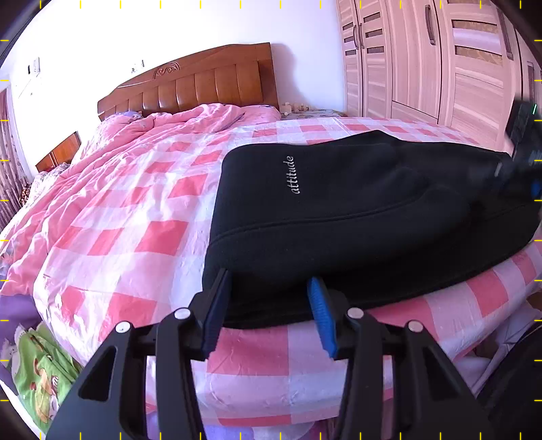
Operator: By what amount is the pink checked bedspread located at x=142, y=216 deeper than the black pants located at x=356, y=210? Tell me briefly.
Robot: Looks like 11.2 cm.
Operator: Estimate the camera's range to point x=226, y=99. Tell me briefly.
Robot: Somewhere near 146.0 cm.
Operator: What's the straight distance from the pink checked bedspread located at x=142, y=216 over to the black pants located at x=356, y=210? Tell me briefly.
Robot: Approximately 28.2 cm.
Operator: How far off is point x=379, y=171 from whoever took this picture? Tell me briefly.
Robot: Roughly 20.6 cm.
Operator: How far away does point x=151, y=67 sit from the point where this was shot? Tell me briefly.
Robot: Maybe 133.3 cm.
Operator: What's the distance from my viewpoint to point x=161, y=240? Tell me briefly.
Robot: 22.9 cm or so.
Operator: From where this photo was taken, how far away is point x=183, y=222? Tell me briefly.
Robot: Approximately 25.2 cm.
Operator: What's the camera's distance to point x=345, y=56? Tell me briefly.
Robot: Estimated at 128.1 cm.
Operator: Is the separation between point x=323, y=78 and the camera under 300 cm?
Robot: yes
